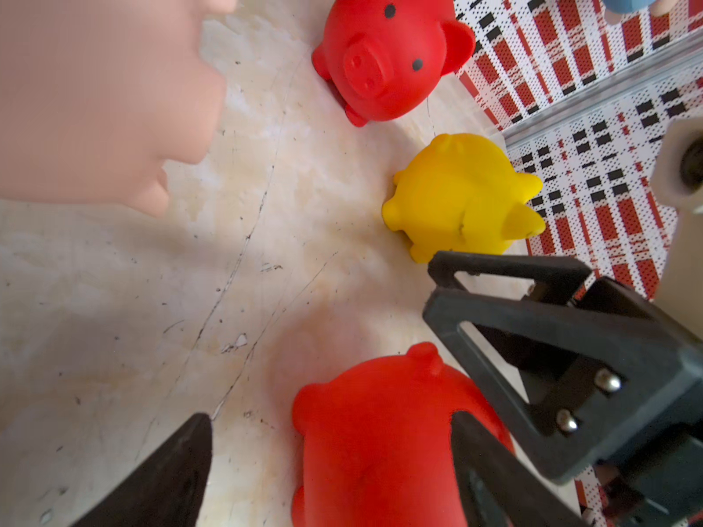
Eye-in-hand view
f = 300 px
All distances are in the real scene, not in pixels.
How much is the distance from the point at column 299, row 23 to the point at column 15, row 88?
It comes to 10.2 in.
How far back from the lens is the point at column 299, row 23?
It's roughly 10.0 in from the lens.
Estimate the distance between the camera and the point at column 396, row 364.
5.7 in or so.
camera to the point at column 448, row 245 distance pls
Approximately 10.3 in.
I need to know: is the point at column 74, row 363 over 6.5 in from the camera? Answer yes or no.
no
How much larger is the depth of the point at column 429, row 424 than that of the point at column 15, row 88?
The gap is 2.6 in.
